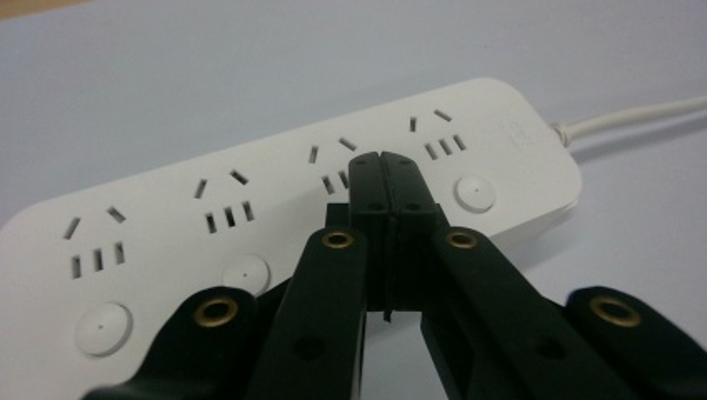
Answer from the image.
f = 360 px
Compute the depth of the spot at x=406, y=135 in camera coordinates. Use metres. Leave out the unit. 0.146
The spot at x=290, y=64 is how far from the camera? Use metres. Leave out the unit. 0.208
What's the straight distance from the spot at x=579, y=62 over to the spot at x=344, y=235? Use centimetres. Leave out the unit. 21.7
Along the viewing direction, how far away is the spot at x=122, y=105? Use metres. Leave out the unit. 0.189
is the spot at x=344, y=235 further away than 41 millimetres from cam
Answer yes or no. yes
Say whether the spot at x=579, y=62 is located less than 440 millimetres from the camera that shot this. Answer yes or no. yes
